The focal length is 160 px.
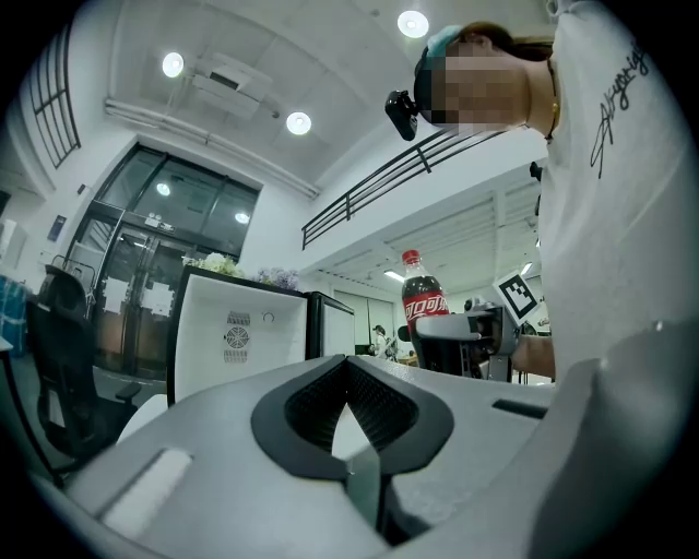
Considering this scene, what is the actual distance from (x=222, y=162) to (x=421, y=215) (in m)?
4.325

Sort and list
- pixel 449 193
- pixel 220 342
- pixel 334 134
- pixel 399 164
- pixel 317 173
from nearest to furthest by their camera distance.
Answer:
pixel 220 342 → pixel 449 193 → pixel 399 164 → pixel 334 134 → pixel 317 173

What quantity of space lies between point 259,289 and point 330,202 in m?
3.547

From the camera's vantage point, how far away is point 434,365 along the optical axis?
0.207 m

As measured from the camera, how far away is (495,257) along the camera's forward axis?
314.1 cm

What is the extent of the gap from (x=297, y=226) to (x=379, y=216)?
7.765 feet

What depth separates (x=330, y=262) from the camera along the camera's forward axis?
3.185m

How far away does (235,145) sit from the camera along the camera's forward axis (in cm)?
266.2

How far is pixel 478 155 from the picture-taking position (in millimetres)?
1427

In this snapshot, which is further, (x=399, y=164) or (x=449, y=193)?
(x=399, y=164)

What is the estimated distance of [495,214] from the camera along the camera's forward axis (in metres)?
1.925

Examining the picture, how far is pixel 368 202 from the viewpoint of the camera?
2.621m

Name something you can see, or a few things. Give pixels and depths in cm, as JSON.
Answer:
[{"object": "cola bottle", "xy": [421, 300], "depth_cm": 22.6}]

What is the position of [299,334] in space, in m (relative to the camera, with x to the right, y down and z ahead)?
(-0.168, 0.207, 0.550)

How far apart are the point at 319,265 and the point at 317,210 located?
5.269 ft

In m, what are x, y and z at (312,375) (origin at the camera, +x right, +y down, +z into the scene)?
(-0.019, 0.053, 0.079)

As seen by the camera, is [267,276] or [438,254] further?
[438,254]

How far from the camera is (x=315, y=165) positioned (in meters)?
3.859
